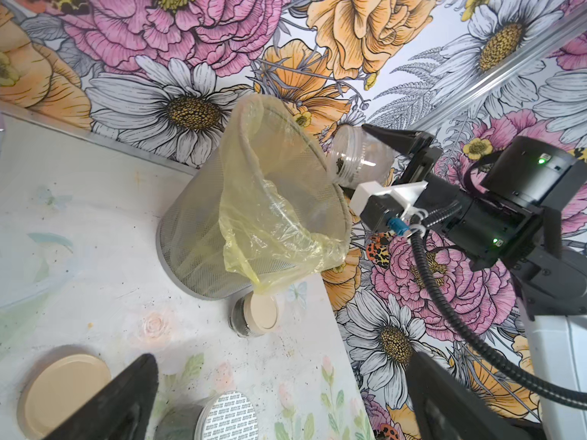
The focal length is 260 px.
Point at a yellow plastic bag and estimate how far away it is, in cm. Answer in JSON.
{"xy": [285, 218], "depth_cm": 29.6}
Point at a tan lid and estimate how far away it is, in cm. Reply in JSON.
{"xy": [75, 376], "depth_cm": 30.2}
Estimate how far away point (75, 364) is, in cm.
30.6
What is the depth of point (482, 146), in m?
0.71
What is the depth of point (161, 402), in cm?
36.8
